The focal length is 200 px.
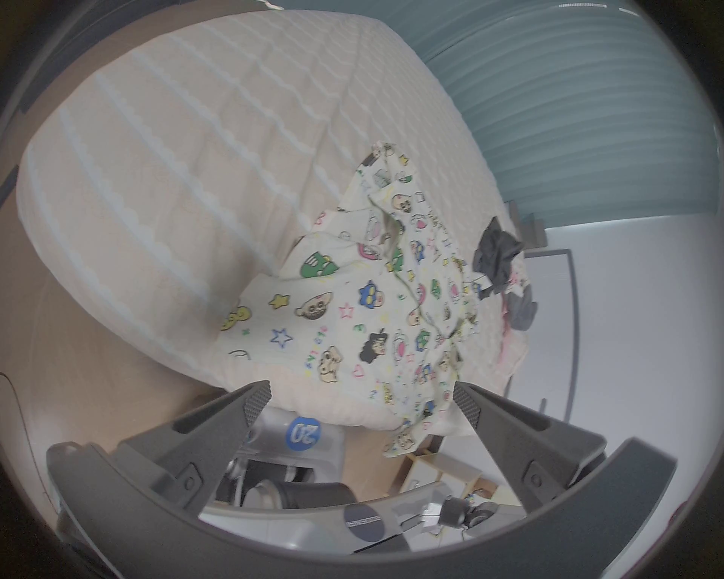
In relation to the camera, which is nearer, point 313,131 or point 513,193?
point 313,131

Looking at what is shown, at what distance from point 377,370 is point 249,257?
26.0cm

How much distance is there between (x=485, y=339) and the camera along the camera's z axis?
0.69 metres

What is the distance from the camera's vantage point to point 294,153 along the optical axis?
0.23 metres

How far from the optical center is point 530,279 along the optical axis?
4.205 feet

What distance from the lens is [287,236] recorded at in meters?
0.23

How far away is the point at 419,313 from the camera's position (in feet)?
1.25

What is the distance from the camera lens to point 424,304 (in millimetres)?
394

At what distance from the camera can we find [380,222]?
325 mm

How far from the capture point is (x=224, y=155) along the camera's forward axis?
17.7 cm

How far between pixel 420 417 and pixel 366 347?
27.2 cm

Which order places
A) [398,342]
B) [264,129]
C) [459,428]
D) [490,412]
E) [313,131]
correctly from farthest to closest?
[459,428], [398,342], [313,131], [264,129], [490,412]

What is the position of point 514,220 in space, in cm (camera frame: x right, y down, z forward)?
(133.8, -60.7, 137.8)

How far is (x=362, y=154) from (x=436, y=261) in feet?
0.93

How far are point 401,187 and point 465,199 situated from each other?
42.2 cm

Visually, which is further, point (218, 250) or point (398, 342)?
point (398, 342)

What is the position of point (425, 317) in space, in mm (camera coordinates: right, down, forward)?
(135, 59, 398)

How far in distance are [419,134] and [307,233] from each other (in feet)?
1.62

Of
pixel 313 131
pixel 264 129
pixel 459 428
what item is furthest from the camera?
pixel 459 428

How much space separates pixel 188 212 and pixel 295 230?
12.8 centimetres

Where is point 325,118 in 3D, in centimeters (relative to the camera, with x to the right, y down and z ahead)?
(-6.3, -29.3, 26.5)

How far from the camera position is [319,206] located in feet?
0.86

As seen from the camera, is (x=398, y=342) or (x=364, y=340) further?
(x=398, y=342)
